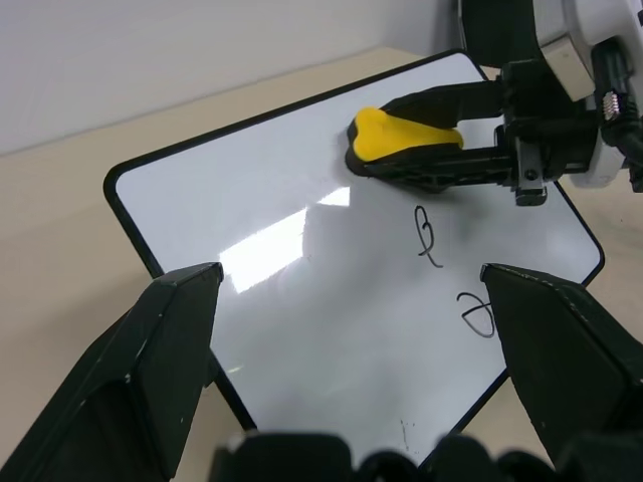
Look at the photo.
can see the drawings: Yes.
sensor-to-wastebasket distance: No wastebasket in this image.
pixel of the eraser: (402, 136)
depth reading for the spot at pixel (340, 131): 234 mm.
